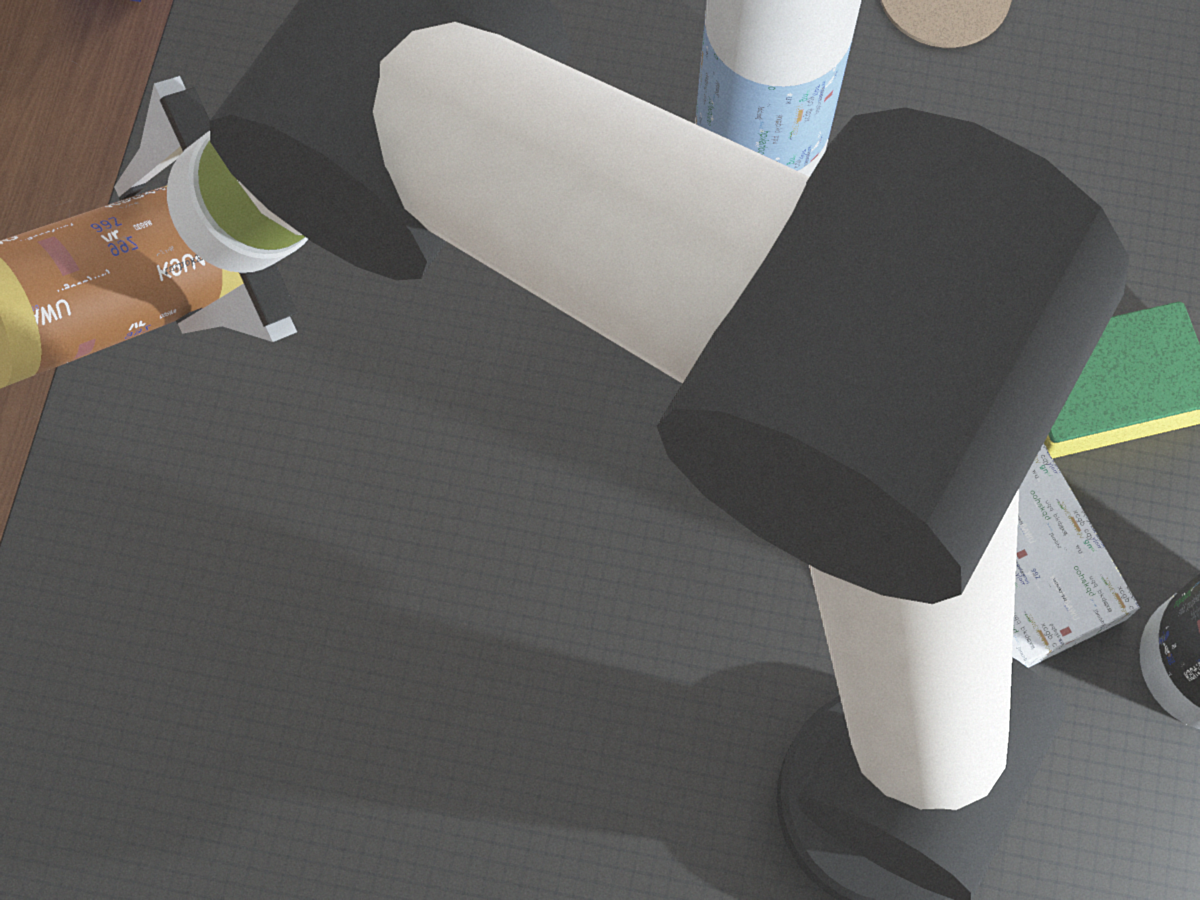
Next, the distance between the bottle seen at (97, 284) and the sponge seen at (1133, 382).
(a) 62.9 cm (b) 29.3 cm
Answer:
(a) 62.9 cm
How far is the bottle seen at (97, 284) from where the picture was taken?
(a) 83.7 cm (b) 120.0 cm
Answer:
(a) 83.7 cm
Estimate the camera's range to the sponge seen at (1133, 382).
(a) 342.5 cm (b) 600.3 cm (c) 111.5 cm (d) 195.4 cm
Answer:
(c) 111.5 cm
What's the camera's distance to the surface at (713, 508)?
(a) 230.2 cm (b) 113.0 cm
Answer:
(b) 113.0 cm
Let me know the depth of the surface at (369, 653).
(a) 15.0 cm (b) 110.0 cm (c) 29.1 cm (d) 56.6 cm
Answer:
(b) 110.0 cm
